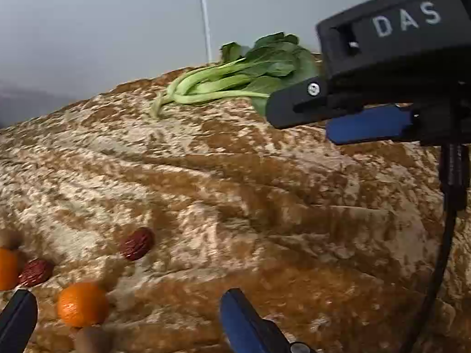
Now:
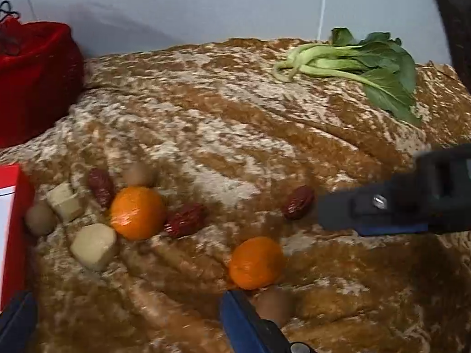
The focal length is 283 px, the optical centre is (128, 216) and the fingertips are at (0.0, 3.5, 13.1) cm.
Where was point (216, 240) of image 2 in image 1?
[61, 286]
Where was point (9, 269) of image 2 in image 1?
out of view
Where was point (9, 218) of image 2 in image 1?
out of view
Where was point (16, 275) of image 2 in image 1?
out of view
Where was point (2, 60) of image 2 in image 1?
out of view
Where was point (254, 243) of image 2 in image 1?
[75, 288]
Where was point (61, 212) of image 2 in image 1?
out of view
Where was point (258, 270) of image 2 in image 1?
[75, 312]
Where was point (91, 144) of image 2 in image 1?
out of view
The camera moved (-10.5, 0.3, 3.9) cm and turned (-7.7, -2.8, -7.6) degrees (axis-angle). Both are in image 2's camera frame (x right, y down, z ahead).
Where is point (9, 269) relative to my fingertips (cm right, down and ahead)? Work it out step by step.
Same point in image 1: out of view, so can't triangulate
Estimated depth: about 15.7 cm
Right of the camera: about -7.1 cm
Down from the camera: about 3.2 cm
Offset = (right, down, depth) - fingertips = (-7.1, 3.2, 15.7) - (0.0, 3.5, 13.1) = (-7.1, -0.3, 2.6) cm
Is that point where the fingertips would close? no
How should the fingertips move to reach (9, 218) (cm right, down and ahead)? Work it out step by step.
Same point in image 1: out of view, so can't triangulate
Estimated depth: about 17.0 cm
Right of the camera: about -7.6 cm
Down from the camera: about 0.1 cm
Offset = (right, down, depth) - fingertips = (-7.6, 0.1, 17.0) - (0.0, 3.5, 13.1) = (-7.6, -3.4, 3.9) cm
Is that point where the fingertips would close? no
